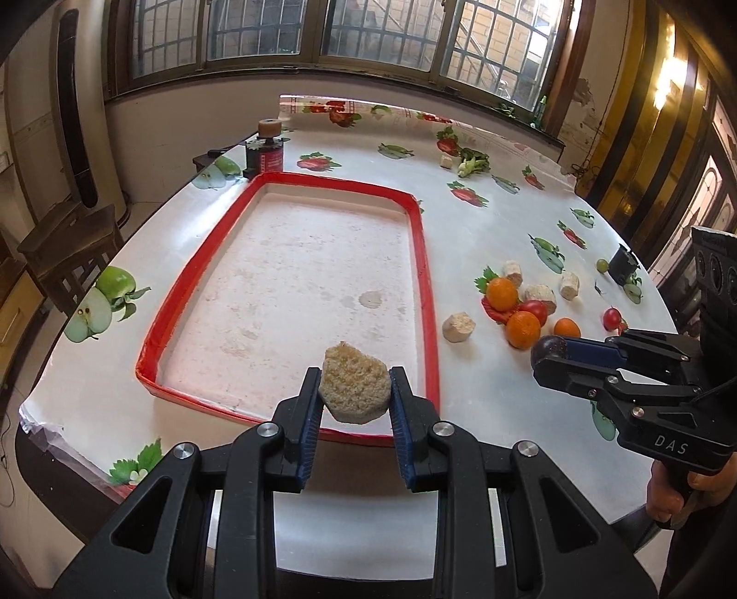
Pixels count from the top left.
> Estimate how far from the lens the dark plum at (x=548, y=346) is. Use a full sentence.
The range from the camera to the dark plum at (x=548, y=346) is 0.140 metres.
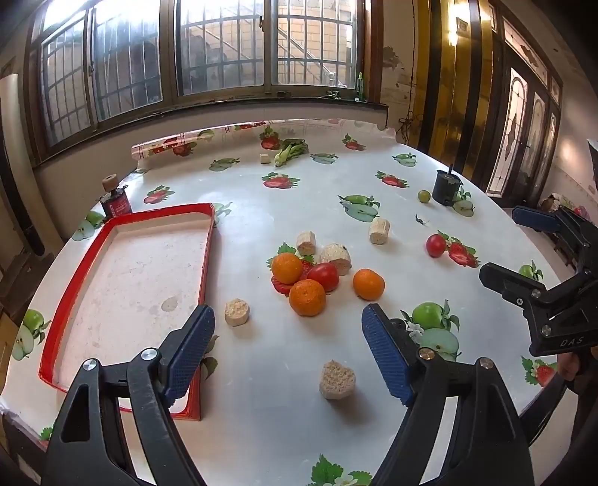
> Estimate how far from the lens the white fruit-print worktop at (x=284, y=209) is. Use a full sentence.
The range from the camera to the white fruit-print worktop at (x=284, y=209) is 0.378 metres.
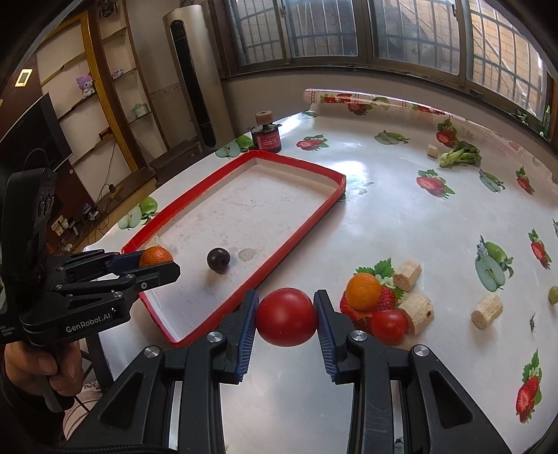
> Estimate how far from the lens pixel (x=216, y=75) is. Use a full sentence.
The range from the camera to pixel (x=216, y=75) is 1.445 metres.
